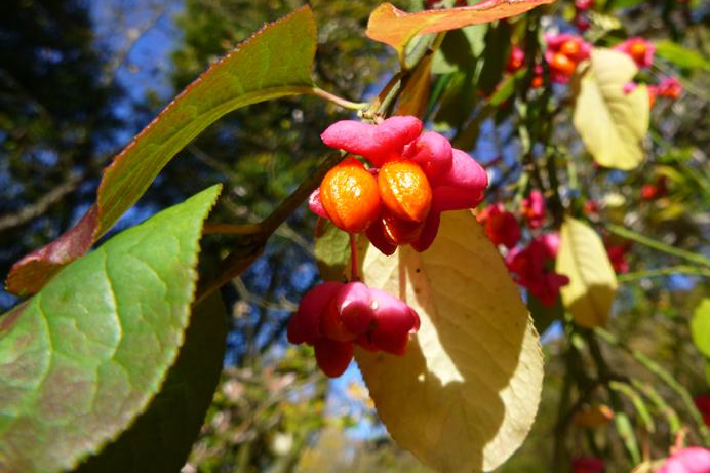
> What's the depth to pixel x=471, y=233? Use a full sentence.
The scene depth at pixel x=471, y=233 is 13.2 centimetres.
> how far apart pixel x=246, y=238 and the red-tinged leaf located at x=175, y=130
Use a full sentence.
The distance of pixel x=246, y=238 from the red-tinged leaf located at x=175, y=130 is about 1.5 centimetres.
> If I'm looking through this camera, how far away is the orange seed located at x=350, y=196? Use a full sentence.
The orange seed located at x=350, y=196 sits 10.4 centimetres from the camera.
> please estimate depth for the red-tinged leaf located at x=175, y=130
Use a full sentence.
The red-tinged leaf located at x=175, y=130 is at a depth of 10.6 centimetres.
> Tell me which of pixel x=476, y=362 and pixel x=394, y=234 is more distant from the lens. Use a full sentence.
Of pixel x=476, y=362 and pixel x=394, y=234, the more distant from the viewpoint is pixel x=476, y=362.
